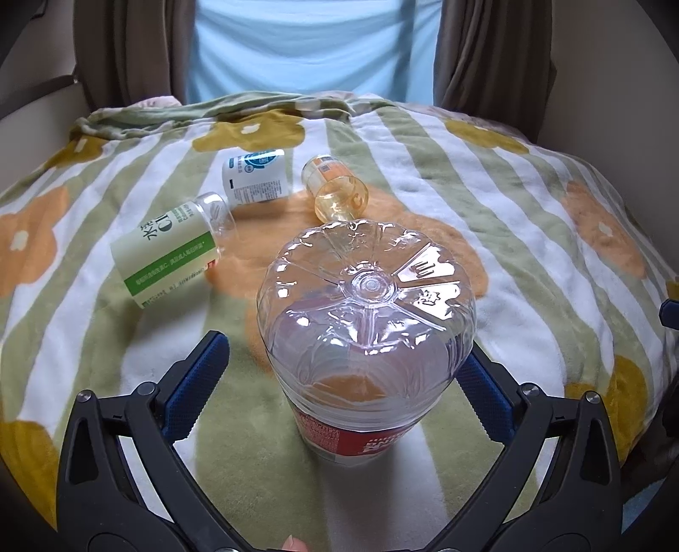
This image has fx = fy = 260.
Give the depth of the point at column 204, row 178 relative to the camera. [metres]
I'd estimate 0.352 m.
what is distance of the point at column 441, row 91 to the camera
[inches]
The depth is 35.1 in.
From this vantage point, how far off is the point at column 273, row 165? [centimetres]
Depth: 27.9 cm.
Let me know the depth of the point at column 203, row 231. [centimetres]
18.6 cm or so.
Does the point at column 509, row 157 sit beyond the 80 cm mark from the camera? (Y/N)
N
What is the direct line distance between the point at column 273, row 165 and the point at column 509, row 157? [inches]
Just about 19.1 in.
